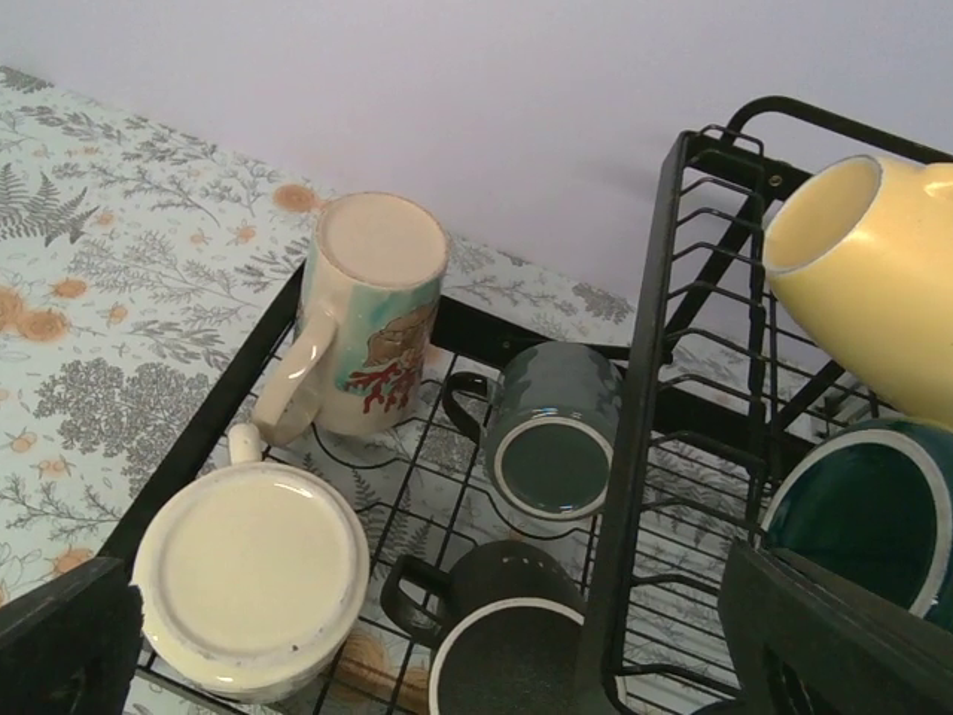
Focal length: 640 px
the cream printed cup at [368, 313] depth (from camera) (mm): 339
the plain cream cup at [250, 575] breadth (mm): 101
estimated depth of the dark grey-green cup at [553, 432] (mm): 366
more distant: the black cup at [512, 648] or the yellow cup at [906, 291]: black cup
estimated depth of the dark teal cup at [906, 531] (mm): 163
